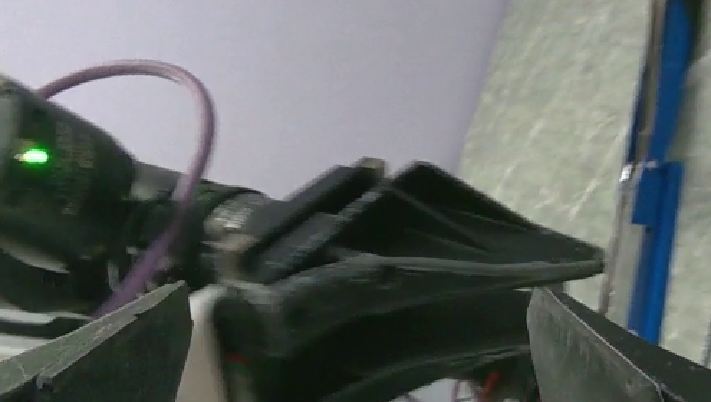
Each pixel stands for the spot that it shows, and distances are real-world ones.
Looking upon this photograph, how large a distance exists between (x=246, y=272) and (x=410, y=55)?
66.2 centimetres

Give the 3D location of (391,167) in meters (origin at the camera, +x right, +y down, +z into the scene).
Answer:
(0.050, -0.046, 0.851)

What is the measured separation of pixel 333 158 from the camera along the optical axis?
0.837 meters

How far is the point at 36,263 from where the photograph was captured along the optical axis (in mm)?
214

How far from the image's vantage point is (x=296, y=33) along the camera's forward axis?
2.567ft

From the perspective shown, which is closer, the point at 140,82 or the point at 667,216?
the point at 667,216

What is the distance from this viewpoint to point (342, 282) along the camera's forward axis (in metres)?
0.185

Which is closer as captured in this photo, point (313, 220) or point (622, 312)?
point (313, 220)

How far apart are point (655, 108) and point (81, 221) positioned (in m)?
0.368

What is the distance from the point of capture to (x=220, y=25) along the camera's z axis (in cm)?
76.9

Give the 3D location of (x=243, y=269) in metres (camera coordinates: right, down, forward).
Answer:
(-0.033, 0.020, 0.185)

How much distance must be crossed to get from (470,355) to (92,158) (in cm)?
14.8

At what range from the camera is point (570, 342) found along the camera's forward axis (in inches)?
4.44

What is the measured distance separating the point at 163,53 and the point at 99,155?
1.950 feet

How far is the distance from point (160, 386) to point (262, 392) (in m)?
0.072

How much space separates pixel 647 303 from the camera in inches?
15.94

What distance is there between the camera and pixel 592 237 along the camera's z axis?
0.498m

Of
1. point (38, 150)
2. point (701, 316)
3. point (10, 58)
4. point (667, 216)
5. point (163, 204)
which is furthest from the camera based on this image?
point (10, 58)

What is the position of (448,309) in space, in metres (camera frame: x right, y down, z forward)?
(0.036, 0.041, 0.234)

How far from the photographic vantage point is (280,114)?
81.3 cm

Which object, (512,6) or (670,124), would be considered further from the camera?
(512,6)

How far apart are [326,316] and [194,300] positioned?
43 mm

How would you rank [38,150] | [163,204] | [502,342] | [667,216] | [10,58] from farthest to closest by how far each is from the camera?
[10,58] > [667,216] > [163,204] > [502,342] > [38,150]
